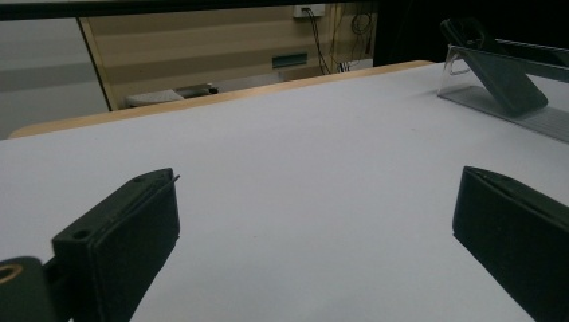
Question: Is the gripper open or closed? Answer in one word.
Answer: Open

Question: What is the depth value of the case located at (501, 75)?
Answer: That's 350 mm.

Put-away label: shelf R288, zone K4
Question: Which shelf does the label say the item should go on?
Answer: Shelf R288

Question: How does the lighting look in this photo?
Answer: The lighting is rather dim, with the background darker than the white tabletop.

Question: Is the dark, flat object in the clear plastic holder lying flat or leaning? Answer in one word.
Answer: Leaning

